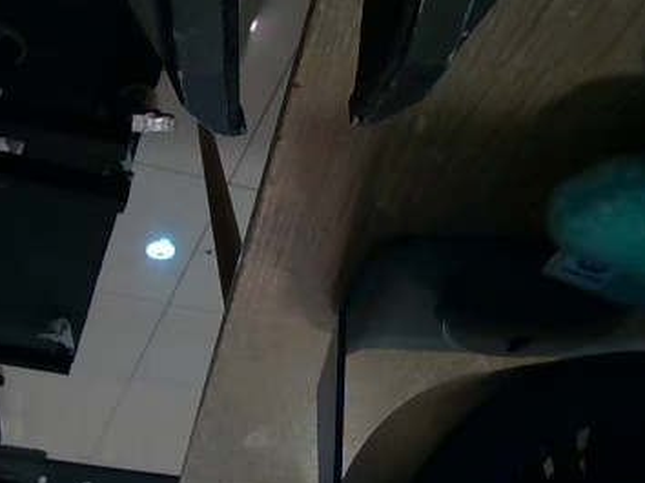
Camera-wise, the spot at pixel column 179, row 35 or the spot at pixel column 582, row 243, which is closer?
The spot at pixel column 179, row 35.
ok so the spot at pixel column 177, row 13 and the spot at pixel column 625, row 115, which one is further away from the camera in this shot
The spot at pixel column 625, row 115.
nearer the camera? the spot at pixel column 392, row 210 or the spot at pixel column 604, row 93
The spot at pixel column 604, row 93.
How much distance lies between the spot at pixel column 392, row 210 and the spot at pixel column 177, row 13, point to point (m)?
0.142 meters.
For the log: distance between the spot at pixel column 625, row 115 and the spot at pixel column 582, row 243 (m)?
0.032 meters.
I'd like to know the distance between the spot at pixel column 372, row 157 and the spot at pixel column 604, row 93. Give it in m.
0.056 meters.
